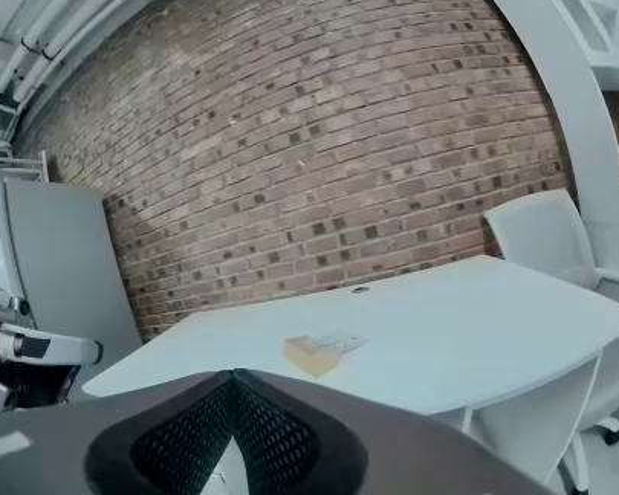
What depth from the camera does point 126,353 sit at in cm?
79.8

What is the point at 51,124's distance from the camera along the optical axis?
918mm

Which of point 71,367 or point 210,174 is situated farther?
point 210,174

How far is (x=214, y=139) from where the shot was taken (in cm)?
86.4

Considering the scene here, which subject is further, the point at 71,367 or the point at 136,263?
the point at 136,263

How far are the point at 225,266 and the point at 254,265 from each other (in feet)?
0.426

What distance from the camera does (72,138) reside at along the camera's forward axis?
0.914 meters

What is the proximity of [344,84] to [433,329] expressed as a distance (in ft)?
2.804

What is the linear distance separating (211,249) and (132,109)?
35.64 inches

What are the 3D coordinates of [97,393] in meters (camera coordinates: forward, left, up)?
(0.344, 0.500, -0.375)

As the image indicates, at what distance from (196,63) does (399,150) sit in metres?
0.964

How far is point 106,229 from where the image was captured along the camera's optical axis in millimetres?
858

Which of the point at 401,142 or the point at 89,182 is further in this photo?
the point at 89,182

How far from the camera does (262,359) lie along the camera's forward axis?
0.468 metres

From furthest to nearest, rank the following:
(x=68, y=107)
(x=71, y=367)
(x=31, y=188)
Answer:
1. (x=68, y=107)
2. (x=31, y=188)
3. (x=71, y=367)

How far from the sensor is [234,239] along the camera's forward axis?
0.897 meters

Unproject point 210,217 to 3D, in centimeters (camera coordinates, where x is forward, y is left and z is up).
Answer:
(89.6, 40.8, 13.1)

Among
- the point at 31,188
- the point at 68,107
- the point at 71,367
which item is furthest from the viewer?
the point at 68,107

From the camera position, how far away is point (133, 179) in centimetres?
90.6

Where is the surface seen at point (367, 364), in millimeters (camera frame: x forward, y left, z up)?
(390, -110, -200)

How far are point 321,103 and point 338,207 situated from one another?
0.401 metres

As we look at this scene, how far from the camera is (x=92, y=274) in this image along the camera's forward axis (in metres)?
0.732

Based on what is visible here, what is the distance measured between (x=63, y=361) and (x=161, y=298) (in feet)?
3.276
